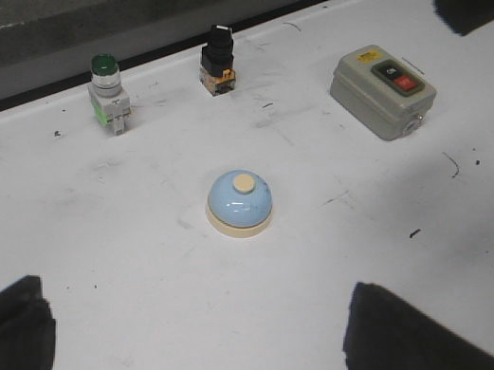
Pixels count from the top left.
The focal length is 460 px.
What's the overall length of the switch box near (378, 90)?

110 millimeters

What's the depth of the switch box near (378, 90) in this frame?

483 millimeters

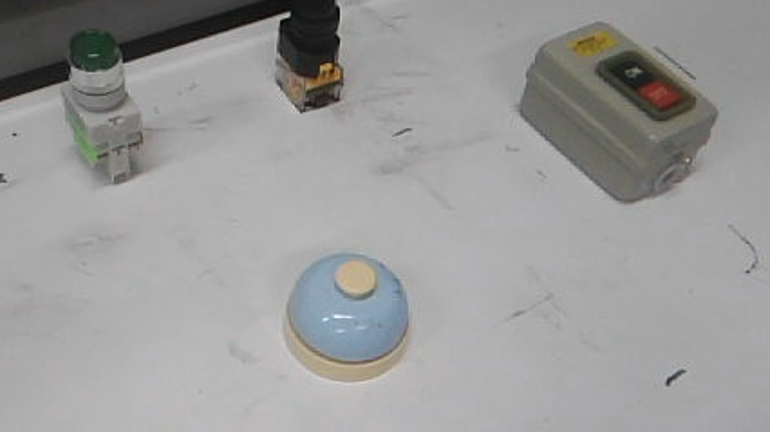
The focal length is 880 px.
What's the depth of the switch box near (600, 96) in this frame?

494 millimeters

